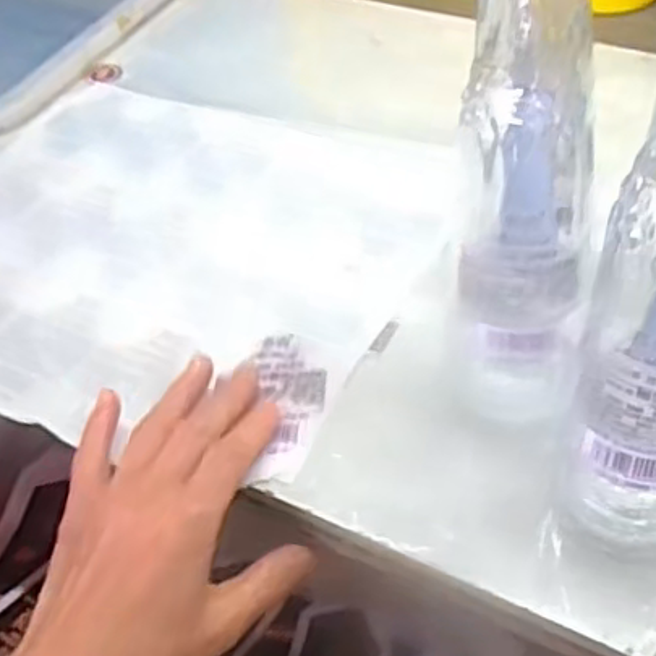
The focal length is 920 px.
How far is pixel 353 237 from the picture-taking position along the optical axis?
0.51 metres

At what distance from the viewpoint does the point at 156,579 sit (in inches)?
14.15

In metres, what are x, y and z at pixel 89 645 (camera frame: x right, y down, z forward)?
(-0.089, 0.119, 0.345)

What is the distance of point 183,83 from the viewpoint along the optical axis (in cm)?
67.4

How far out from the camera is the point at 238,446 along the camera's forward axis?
40.3 cm

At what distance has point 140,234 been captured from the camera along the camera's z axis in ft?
1.78

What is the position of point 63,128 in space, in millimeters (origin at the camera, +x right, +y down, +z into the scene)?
(-175, -132, 641)

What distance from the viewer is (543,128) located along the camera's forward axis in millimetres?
336

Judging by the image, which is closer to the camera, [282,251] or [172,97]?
[282,251]

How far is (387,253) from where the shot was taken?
1.633 feet

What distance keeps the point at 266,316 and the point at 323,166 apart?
126 mm

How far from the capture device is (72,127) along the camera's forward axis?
64.1 centimetres

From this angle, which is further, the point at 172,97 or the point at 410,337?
the point at 172,97

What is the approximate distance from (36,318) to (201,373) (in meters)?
0.12

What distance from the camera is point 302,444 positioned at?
1.372 feet

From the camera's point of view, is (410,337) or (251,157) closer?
(410,337)

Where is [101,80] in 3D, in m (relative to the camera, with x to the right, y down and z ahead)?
(-0.159, -0.174, 0.681)

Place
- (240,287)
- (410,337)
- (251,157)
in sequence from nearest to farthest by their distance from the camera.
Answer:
(410,337) < (240,287) < (251,157)

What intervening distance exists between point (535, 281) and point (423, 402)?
101 mm

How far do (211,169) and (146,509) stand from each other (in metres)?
0.27

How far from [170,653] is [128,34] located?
50.7 cm

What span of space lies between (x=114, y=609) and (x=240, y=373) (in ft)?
0.44

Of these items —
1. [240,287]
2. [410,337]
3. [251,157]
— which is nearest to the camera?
[410,337]
